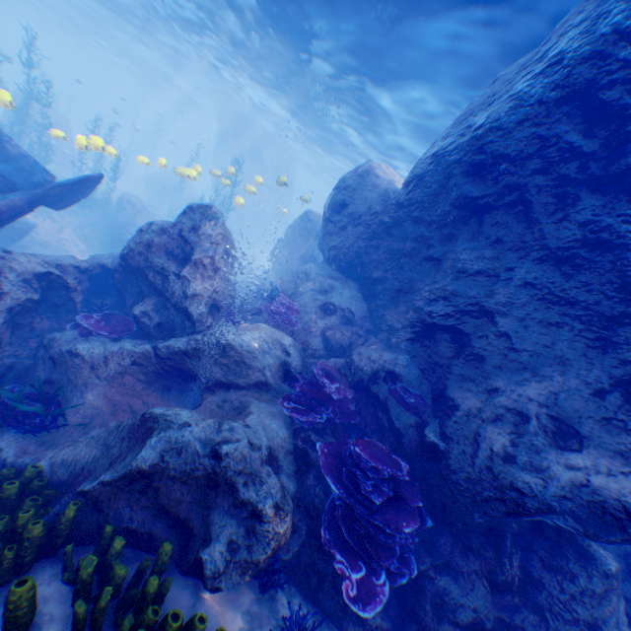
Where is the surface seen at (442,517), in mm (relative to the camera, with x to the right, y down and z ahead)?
(2025, 3223, 5043)

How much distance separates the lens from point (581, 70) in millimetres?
5160

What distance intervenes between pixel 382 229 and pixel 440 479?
630 centimetres

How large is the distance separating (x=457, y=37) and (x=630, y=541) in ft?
41.6

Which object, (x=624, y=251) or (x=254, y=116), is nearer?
(x=624, y=251)

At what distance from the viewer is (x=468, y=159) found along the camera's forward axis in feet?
21.9

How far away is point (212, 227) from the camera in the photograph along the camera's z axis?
7.67 m

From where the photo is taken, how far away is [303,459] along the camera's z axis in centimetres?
552

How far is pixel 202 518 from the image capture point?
4.12 meters

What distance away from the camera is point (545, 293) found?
18.2 ft

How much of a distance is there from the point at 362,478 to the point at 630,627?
4296 mm

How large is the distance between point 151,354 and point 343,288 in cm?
566

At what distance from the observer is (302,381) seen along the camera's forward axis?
21.1ft

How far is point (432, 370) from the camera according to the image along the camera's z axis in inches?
262

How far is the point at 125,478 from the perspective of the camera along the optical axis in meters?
3.97

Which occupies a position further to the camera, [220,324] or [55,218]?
[55,218]

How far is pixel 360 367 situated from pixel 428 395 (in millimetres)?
1604

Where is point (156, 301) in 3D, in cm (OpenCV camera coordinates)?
(-378, -34, 749)

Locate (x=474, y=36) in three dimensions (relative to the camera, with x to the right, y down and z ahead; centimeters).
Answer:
(470, -822, 931)

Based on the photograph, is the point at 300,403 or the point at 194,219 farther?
the point at 194,219

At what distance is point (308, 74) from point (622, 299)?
18664mm

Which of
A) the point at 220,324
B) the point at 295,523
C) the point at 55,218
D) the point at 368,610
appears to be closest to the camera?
the point at 368,610

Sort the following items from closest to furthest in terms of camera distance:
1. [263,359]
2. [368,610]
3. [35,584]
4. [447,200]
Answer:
1. [35,584]
2. [368,610]
3. [263,359]
4. [447,200]
